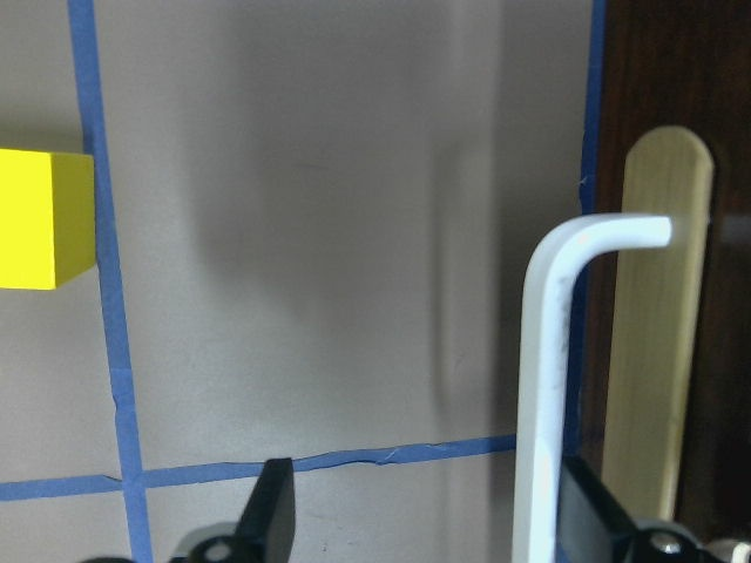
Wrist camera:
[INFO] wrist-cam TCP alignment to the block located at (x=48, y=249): Left: 5.3in and up: 2.6in
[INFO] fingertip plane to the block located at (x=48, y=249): 1.9in
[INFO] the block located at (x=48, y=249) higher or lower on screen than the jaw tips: Higher
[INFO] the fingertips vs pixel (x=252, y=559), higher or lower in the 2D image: Higher
